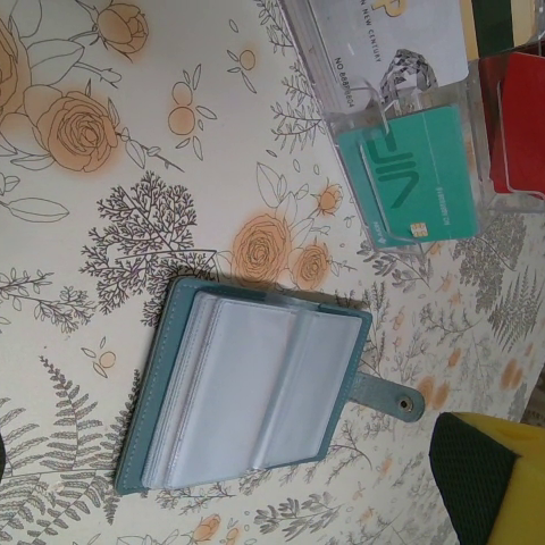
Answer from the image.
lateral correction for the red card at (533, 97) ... right: 15 cm
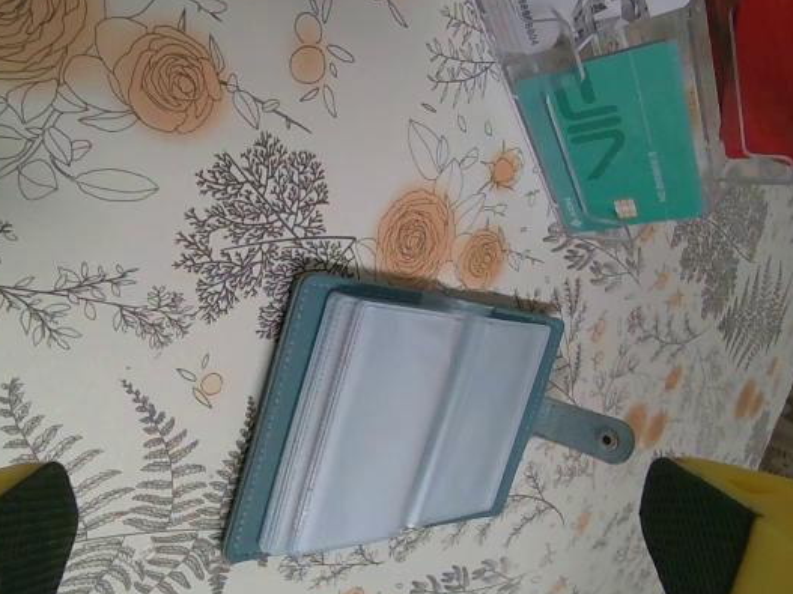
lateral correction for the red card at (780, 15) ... right: 14 cm
